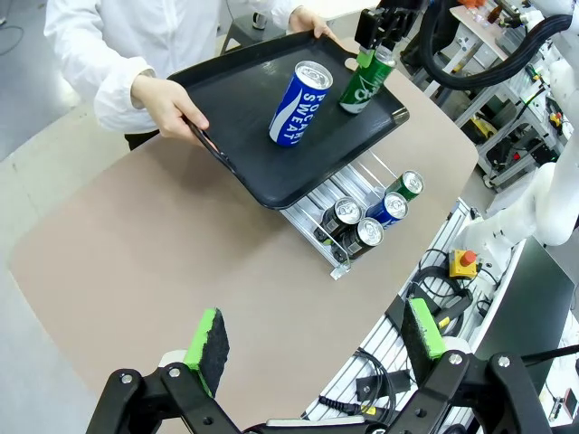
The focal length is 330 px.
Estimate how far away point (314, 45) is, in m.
0.659
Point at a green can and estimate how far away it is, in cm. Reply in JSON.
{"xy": [365, 85], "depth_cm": 51.1}
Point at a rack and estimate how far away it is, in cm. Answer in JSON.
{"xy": [356, 181], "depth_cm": 72.8}
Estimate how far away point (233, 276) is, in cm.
58.1
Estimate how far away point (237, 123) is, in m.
0.519
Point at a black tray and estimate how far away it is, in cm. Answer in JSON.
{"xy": [238, 88], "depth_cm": 55.0}
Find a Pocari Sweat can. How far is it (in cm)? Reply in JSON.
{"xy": [310, 83], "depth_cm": 42.1}
